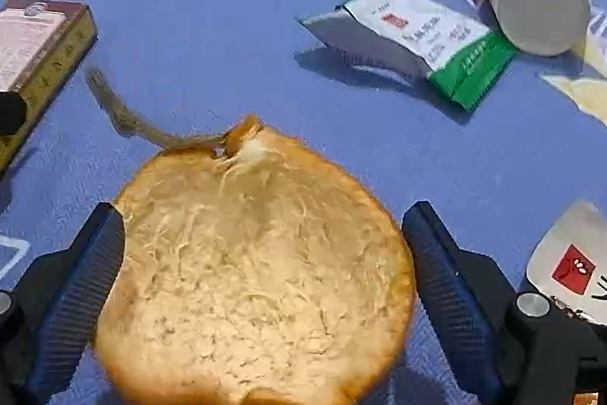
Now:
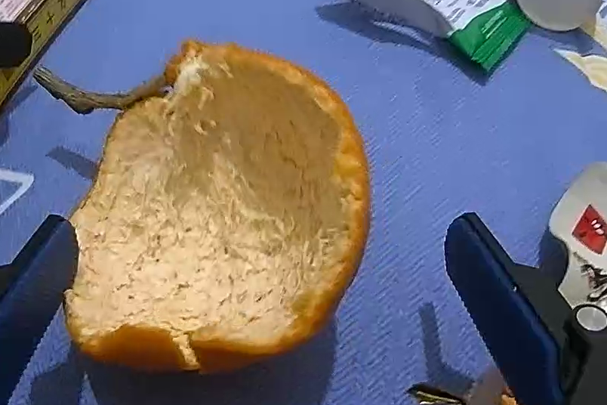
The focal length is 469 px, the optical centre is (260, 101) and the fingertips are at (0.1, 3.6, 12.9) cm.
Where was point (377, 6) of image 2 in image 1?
[354, 51]
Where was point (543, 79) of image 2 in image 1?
[529, 111]
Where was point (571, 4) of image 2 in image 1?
[557, 27]
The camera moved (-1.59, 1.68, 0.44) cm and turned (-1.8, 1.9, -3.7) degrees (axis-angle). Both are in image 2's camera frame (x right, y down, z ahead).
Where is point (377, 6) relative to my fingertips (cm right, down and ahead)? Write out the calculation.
Same point in image 1: (354, 51)
Lens distortion: too large to triangulate
Depth by eye ~ 20.9 cm
Right of the camera ~ 5.4 cm
Down from the camera ~ -4.4 cm
From the fingertips = (right, down, depth) - fingertips = (5.4, -4.4, 20.9) - (0.1, 3.6, 12.9) = (5.3, -8.0, 8.0) cm
Between the fingers? no
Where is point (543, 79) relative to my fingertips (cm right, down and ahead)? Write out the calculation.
Same point in image 1: (529, 111)
Lens distortion: too large to triangulate
Depth by eye ~ 19.2 cm
Right of the camera ~ 13.4 cm
Down from the camera ~ -1.0 cm
From the fingertips = (right, down, depth) - fingertips = (13.4, -1.0, 19.2) - (0.1, 3.6, 12.9) = (13.3, -4.6, 6.3) cm
Between the fingers? no
